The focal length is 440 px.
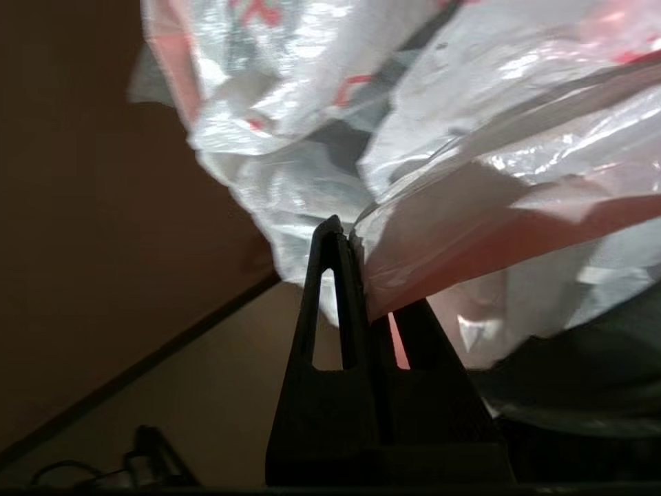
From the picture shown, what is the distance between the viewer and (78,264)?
2.024 feet

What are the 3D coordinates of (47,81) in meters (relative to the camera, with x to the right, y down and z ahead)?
(-0.367, -0.215, 0.558)

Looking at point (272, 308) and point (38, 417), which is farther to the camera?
point (272, 308)

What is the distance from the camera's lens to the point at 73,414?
25.39 inches

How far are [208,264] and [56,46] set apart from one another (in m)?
0.375

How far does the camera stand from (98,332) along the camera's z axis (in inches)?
25.56

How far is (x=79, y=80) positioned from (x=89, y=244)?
0.224m

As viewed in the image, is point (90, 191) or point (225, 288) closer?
point (90, 191)

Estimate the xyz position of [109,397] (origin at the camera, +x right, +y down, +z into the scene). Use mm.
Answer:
(-343, 232, 673)

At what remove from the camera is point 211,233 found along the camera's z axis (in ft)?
2.425

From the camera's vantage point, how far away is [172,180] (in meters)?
0.682

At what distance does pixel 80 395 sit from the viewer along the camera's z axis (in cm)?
64.7

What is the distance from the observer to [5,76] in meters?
0.530

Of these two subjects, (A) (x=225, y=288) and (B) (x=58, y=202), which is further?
(A) (x=225, y=288)

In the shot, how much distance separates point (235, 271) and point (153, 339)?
177 millimetres

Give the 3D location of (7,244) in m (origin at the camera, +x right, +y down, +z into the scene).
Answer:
(-0.421, -0.005, 0.559)

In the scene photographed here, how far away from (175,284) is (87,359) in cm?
16.7

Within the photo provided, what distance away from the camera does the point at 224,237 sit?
0.757 m

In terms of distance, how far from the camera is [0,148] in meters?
0.538

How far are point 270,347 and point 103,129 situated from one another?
49.2 centimetres

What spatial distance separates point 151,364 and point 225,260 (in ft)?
0.680
